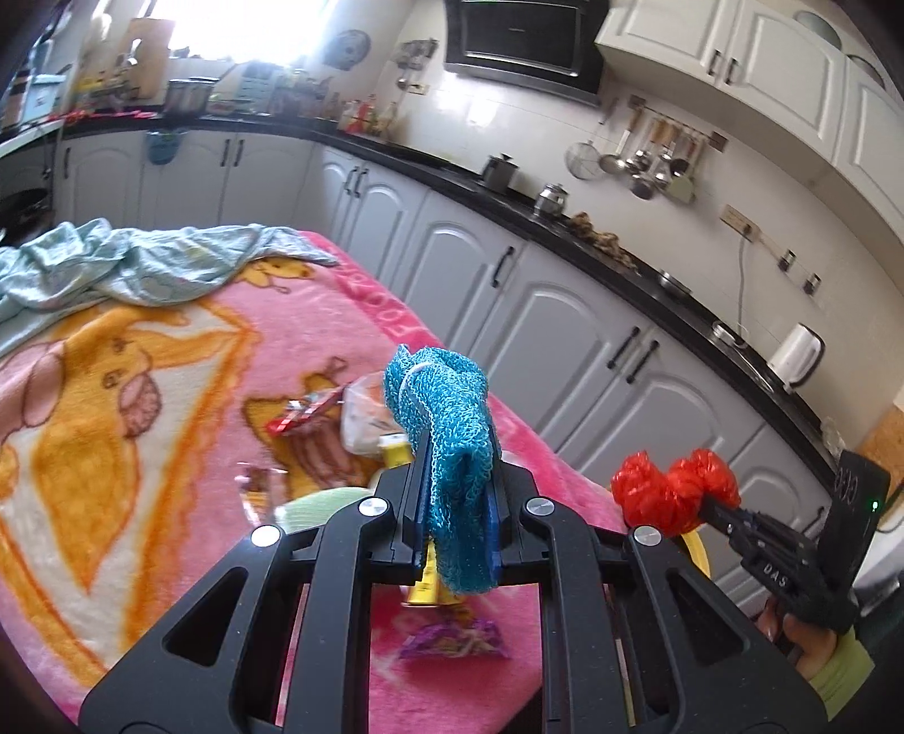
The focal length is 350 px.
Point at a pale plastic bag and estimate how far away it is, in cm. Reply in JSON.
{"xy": [365, 414], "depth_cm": 26.3}
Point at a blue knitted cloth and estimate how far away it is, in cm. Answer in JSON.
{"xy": [434, 388], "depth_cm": 11.4}
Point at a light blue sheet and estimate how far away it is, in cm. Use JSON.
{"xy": [183, 276], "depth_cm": 35.4}
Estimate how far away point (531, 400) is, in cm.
98.4
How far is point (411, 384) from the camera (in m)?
0.12
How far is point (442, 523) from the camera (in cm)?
8.8
